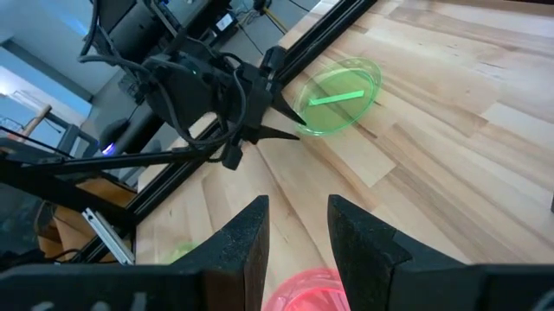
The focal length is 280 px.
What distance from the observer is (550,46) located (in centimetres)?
29.7

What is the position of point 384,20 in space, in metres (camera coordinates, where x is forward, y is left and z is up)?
(0.489, -0.193, 0.243)

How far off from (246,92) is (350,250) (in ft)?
0.918

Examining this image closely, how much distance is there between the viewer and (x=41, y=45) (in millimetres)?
4346

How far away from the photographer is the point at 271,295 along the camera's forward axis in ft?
1.093

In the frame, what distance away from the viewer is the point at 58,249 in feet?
2.880

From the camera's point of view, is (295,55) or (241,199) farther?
(295,55)

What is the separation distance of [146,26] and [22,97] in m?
5.104

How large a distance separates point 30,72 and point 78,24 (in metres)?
1.038

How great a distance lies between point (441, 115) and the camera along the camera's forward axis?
328 millimetres

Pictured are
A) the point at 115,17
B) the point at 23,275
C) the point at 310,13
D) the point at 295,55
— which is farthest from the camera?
the point at 310,13

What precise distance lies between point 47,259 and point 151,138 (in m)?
0.388

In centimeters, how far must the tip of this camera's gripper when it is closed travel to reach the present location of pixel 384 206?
23.2

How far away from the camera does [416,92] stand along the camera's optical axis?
367 mm

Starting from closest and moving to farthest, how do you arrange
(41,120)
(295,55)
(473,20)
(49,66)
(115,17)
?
(115,17) < (473,20) < (295,55) < (41,120) < (49,66)

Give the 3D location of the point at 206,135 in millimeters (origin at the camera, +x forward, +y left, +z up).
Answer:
(615, 150, 51)

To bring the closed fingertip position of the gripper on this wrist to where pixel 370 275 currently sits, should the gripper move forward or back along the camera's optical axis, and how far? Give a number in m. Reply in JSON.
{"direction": "back", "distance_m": 0.039}

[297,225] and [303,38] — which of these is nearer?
[297,225]

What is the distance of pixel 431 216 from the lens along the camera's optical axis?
276 mm

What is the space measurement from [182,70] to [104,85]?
5.608 metres

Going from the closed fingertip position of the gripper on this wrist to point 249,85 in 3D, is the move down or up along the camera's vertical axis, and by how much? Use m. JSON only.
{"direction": "up", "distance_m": 0.105}

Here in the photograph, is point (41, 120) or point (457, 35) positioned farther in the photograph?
point (41, 120)

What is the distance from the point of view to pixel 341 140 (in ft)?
1.311

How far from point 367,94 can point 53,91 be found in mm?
5458

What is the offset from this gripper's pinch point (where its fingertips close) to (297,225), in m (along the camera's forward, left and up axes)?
(0.257, -0.019, -0.070)

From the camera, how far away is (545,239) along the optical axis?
0.218 m

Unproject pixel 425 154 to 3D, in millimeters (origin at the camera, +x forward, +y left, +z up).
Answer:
(315, -170, 5)
